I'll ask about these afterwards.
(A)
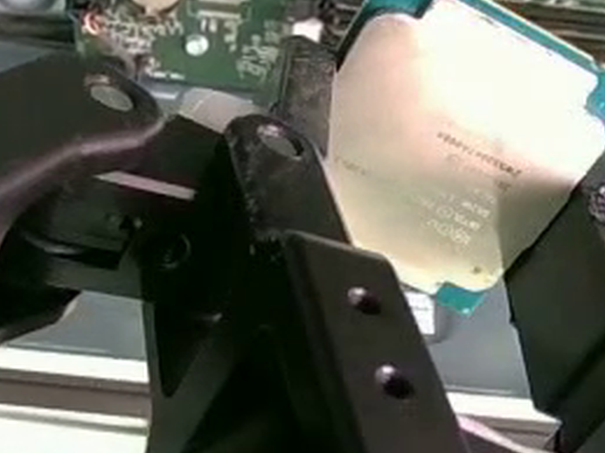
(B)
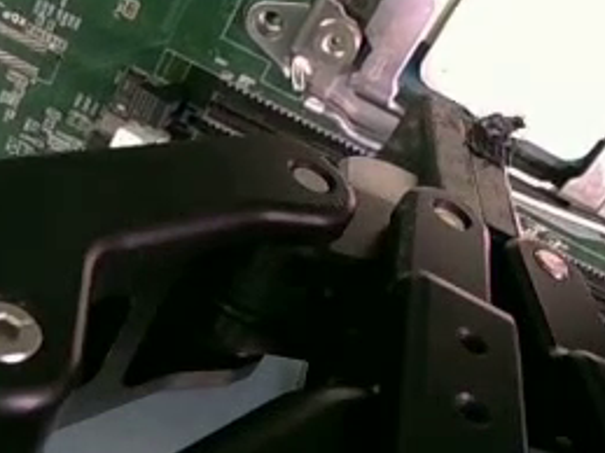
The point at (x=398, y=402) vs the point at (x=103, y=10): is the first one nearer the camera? Yes
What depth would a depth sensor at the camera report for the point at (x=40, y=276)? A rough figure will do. About 8 cm
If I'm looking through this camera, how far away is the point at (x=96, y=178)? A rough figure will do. About 9 cm
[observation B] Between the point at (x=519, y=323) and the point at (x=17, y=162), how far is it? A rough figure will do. About 6 cm
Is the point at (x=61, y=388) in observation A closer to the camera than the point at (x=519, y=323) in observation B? No
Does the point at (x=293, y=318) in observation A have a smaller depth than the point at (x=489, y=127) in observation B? Yes
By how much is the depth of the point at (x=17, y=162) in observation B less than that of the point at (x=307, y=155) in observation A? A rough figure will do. 2 cm
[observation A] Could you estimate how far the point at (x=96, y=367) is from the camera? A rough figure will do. About 23 cm
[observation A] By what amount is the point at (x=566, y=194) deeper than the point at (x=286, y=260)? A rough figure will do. About 5 cm
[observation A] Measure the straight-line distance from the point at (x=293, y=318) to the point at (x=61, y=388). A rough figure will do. About 16 cm
